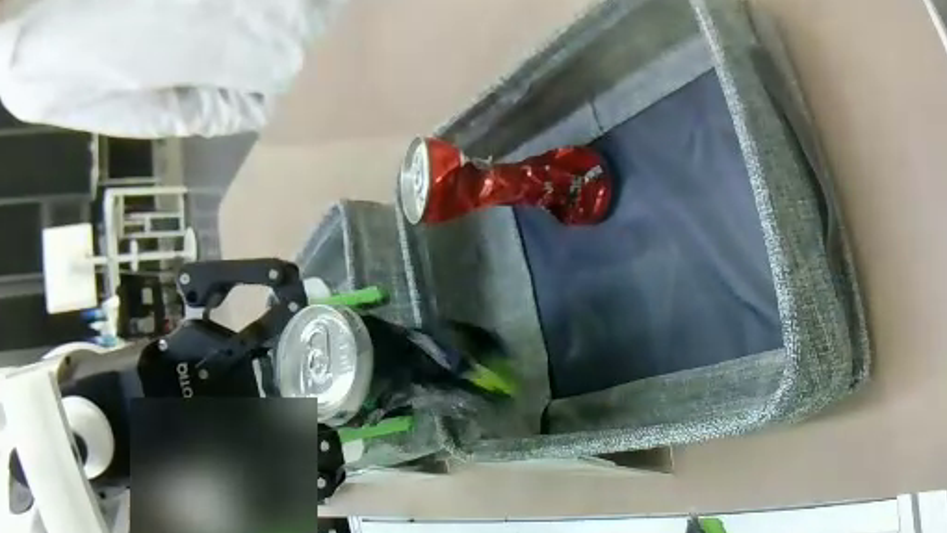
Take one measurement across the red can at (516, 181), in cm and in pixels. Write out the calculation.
Actual span ≈ 13.4 cm
Edges: (400, 180), (613, 183)
Span in pixels = √((613 − 400)² + (183 − 180)²) = 213 px
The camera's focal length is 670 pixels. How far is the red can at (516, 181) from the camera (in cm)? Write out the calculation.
Depth = focal length × actual span ÷ span in pixels = 670 × 13.4 ÷ 213 = 42.2 cm
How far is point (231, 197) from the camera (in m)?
1.16
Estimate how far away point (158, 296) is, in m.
5.09
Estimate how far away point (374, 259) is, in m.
0.53
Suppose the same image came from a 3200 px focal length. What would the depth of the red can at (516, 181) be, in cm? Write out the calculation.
Depth = focal length × actual span ÷ span in pixels = 3200 × 13.4 ÷ 213 = 201.3 cm
